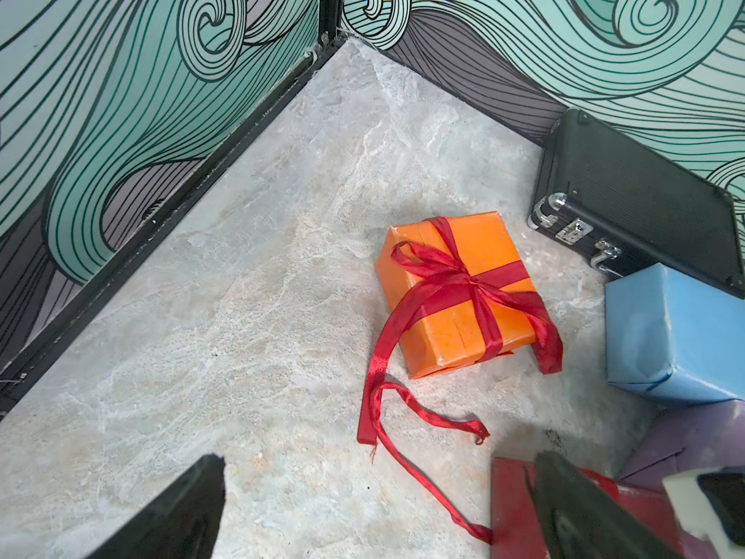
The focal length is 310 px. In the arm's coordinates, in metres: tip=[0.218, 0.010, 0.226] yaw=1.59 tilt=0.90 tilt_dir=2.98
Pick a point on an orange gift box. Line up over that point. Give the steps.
Orange gift box: at (460, 290)
Where the gripper would land: (324, 442)
Offset right in the picture: about 0.112 m
Offset up in the picture: about 0.123 m
Picture right, in the arm's axes = (cos(yaw), sin(yaw)) = (cos(1.59), sin(1.59)) = (-0.019, 1.000)
Picture up, in the arm's axes = (-sin(yaw), cos(yaw)) = (-1.000, -0.019)
Move = offset right * picture right + offset up * picture up = 0.112 * (-0.019, 1.000) + 0.123 * (-1.000, -0.019) = (-0.125, 0.110) m
New position = tip + move = (0.218, 0.010) + (-0.125, 0.110) = (0.093, 0.120) m
Length of the move = sqrt((-0.125)^2 + 0.110^2) = 0.167 m
Lined up before moving (within 0.02 m)? 0.167 >= 0.02, so no
